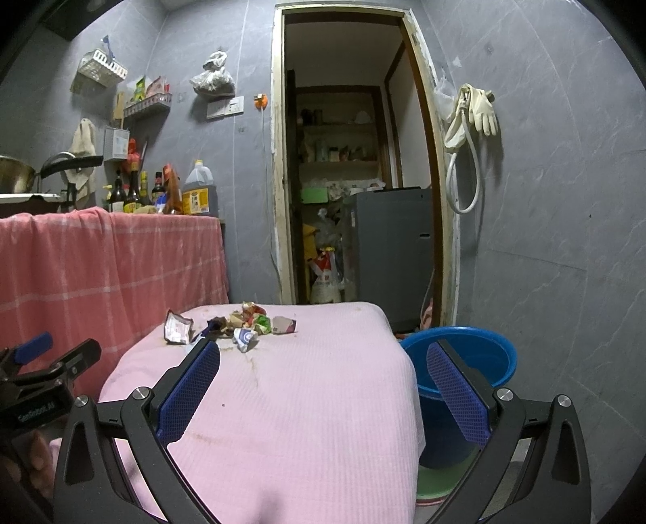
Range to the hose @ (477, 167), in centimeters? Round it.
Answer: approx. 77cm
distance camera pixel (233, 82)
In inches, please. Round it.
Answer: approx. 33in
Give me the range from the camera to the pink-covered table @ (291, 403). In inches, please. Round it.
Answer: approx. 9in
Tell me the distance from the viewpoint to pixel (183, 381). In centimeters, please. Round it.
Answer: approx. 7cm
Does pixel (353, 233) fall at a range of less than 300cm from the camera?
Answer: yes
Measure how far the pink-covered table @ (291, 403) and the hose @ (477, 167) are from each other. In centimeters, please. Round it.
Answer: approx. 100cm
